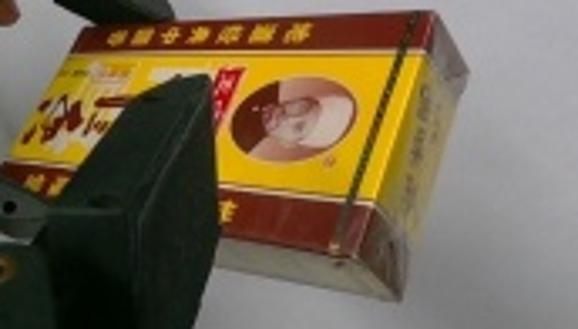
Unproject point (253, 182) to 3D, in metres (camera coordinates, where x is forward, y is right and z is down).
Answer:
(0.160, -0.007, 0.004)

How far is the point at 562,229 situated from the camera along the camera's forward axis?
264mm

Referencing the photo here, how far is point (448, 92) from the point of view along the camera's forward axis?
0.546 ft

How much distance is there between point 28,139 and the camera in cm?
20.8

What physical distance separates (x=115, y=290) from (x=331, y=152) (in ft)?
0.285

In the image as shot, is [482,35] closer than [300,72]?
No

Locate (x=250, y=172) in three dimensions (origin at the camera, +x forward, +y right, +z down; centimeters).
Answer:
(16.2, -0.8, 0.1)

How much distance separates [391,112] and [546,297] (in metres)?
0.136

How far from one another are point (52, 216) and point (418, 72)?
3.94 inches

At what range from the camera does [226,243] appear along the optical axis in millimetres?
161

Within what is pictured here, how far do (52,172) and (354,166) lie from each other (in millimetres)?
89

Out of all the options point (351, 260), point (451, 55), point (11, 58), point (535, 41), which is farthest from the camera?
point (11, 58)

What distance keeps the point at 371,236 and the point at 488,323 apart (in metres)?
0.130

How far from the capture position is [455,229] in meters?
0.272

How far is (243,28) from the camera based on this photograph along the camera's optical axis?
0.184 metres

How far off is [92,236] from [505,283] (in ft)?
0.706

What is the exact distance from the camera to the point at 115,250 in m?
0.070

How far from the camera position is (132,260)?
70 millimetres

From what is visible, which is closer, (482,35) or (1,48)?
(482,35)

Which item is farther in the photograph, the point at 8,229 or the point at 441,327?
the point at 441,327

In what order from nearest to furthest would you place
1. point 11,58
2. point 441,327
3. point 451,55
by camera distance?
point 451,55
point 441,327
point 11,58

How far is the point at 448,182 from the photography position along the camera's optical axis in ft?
0.922

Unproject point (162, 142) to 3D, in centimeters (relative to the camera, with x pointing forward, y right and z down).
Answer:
(8.2, -1.4, -0.3)
